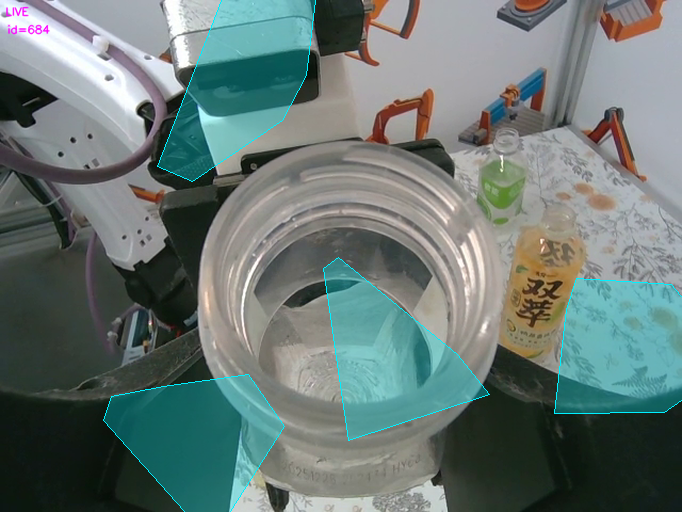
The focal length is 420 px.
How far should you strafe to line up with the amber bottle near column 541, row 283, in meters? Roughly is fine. right: 0.19m
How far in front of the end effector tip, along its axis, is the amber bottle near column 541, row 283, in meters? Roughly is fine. approx. 0.16m
